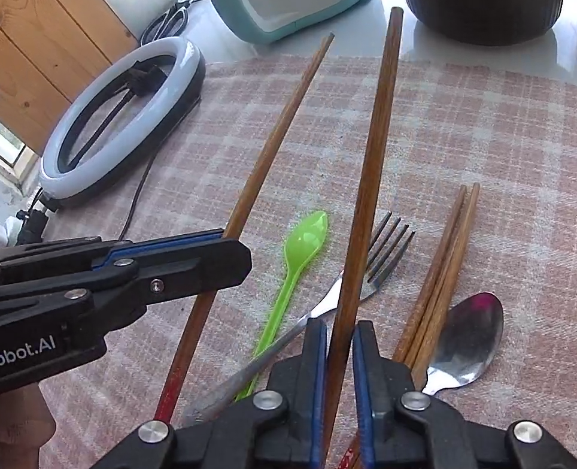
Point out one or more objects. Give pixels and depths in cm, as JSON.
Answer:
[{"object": "pink checked cloth", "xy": [540, 151], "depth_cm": 19.0}]

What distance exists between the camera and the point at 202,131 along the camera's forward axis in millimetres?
326

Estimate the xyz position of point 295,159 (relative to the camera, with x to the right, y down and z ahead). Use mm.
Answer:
(5, -55, 264)

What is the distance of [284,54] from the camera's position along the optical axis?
339mm

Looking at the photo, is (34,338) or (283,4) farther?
(283,4)

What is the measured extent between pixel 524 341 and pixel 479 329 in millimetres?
28

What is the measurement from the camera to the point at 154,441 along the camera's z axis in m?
0.064

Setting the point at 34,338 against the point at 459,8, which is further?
the point at 459,8

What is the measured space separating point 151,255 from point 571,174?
230mm

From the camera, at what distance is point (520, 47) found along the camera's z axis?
236 millimetres

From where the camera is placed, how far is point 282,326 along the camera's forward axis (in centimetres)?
21.0

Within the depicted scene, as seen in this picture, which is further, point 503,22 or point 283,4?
point 283,4

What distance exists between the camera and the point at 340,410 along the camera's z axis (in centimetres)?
17.5

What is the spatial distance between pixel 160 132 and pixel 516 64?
323mm

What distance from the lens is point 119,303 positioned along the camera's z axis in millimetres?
99

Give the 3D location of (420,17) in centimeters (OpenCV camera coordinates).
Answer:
(11.2, -19.5, 27.2)

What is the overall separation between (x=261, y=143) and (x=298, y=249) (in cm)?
10.8

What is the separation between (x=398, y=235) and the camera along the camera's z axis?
204mm
